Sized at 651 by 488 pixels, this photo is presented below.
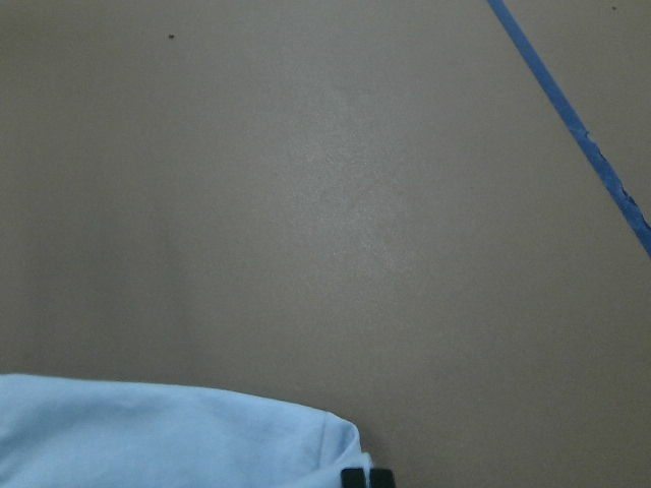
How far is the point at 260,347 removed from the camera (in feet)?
0.721

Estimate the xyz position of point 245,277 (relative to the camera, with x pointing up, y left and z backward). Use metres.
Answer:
(-0.017, 0.041, -0.235)

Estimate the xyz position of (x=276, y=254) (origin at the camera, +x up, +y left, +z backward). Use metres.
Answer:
(-0.006, 0.026, -0.240)

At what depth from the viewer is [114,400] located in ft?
0.668

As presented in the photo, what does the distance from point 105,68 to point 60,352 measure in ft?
0.582

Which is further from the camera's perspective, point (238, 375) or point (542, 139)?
point (542, 139)

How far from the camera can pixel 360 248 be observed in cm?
24.2

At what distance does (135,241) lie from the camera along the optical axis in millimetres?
243

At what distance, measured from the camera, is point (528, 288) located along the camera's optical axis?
0.764 ft

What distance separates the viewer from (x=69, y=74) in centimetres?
29.1

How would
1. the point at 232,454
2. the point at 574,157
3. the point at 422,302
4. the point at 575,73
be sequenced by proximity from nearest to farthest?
the point at 232,454, the point at 422,302, the point at 574,157, the point at 575,73

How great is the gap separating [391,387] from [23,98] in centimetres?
27.1

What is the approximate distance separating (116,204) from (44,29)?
5.92 inches

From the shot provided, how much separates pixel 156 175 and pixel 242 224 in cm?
5.9

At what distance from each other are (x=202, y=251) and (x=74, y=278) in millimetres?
64

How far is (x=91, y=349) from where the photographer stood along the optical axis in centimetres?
21.9

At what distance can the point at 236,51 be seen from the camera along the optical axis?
0.300m

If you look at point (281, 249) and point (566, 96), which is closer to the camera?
point (281, 249)

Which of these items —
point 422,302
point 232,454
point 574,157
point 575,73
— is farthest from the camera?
point 575,73

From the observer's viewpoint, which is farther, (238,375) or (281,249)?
(281,249)

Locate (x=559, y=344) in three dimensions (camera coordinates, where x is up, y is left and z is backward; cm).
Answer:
(-4.8, -11.0, -22.1)

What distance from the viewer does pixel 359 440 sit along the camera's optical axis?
0.661 feet

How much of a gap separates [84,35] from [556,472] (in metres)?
0.361
